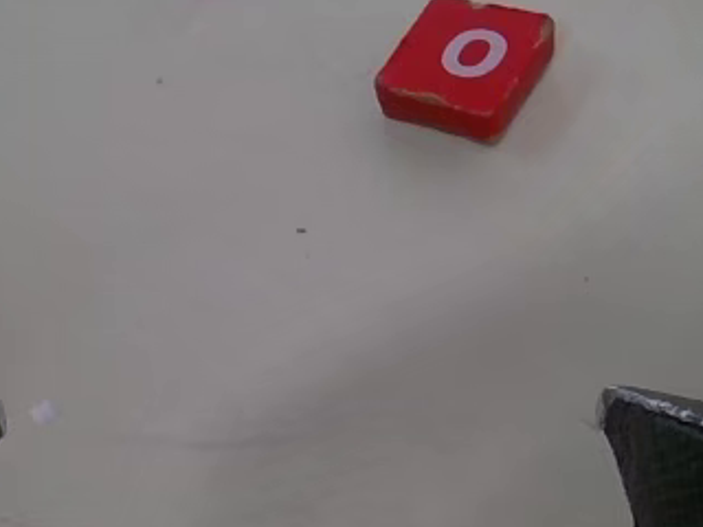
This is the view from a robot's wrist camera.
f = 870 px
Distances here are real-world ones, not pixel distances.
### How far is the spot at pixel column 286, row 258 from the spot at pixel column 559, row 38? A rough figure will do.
8 cm

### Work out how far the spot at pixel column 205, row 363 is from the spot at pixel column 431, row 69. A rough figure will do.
9 cm

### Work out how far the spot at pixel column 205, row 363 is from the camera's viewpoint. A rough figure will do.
19 cm

